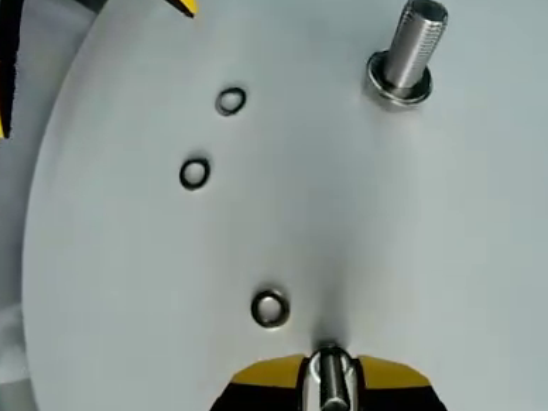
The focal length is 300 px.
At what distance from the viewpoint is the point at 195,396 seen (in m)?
0.14

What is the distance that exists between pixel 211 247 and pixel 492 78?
207 millimetres

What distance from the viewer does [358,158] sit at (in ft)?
0.49

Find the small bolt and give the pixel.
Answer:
[336,387]

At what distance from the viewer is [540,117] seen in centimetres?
14.0

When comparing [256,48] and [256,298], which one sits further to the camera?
[256,48]

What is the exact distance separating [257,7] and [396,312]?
0.706ft

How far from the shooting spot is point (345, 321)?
133 mm

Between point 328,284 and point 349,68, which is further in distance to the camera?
point 349,68

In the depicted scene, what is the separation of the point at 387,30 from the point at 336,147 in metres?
0.10

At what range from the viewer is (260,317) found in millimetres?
139

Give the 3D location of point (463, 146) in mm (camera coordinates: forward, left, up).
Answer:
(143, -105, 36)

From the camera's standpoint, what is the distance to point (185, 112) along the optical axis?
0.558 feet

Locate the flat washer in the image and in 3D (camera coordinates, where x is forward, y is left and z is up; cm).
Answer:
(270, 307), at (13.9, 0.2, -4.9)

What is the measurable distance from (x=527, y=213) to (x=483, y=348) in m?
0.08

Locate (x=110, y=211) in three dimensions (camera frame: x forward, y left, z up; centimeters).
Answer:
(16.5, 10.0, -0.2)

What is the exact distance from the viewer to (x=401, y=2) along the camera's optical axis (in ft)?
0.56

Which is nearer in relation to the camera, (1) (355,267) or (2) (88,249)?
(1) (355,267)

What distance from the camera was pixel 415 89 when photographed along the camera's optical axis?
0.14m
